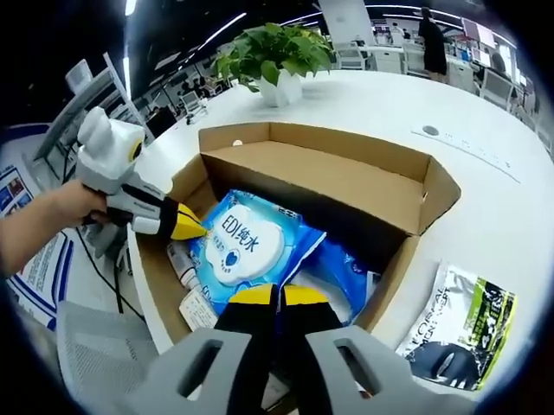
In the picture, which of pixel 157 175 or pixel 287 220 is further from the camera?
pixel 157 175

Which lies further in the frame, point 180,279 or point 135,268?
point 135,268

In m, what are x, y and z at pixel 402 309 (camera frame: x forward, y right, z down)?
(0.120, 0.118, 0.100)

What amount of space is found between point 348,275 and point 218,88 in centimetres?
608.9

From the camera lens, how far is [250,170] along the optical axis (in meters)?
0.182

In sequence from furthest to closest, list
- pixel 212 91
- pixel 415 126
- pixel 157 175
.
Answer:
pixel 212 91 → pixel 157 175 → pixel 415 126

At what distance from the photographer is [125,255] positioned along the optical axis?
4.714 feet

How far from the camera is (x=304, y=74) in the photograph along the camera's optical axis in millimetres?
451

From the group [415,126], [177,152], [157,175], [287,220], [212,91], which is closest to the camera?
[287,220]

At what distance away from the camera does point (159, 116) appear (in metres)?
2.106

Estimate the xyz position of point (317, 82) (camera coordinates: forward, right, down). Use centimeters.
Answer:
(66.4, 17.5, -54.1)

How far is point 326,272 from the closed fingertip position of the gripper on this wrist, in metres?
0.028

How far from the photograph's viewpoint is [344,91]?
0.502 meters

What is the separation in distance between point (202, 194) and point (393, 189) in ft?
0.900

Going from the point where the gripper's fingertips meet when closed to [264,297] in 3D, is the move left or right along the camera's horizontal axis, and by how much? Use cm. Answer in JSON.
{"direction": "left", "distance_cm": 1.9}

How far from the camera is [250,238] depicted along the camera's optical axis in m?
0.165

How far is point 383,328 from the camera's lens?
117 millimetres

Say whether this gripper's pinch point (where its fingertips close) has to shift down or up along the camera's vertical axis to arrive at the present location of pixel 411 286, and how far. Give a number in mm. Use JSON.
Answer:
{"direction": "down", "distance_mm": 26}

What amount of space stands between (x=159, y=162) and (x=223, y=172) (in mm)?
613

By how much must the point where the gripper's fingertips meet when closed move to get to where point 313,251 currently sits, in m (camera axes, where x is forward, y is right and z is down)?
(0.012, 0.017, -0.018)

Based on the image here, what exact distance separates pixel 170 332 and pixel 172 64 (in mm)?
7121

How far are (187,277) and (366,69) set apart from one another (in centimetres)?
336.3

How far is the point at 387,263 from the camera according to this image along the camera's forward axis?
11.2cm

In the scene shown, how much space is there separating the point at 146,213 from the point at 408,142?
0.408 metres

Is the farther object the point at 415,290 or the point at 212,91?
the point at 212,91

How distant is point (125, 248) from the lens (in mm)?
1479

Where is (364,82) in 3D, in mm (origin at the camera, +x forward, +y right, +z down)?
(528, 335, -471)
